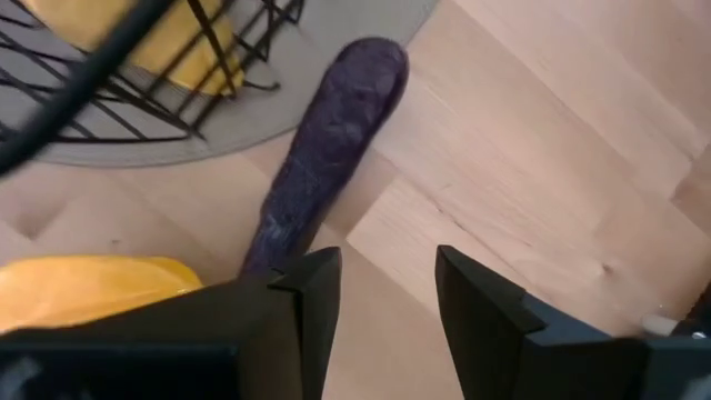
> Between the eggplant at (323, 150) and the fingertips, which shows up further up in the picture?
the eggplant at (323, 150)
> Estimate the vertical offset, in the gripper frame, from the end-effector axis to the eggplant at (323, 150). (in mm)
22 mm up
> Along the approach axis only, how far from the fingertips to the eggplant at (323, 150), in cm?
4.9 cm
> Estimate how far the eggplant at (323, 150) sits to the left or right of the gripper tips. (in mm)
23 mm left
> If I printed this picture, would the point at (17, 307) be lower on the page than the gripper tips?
yes
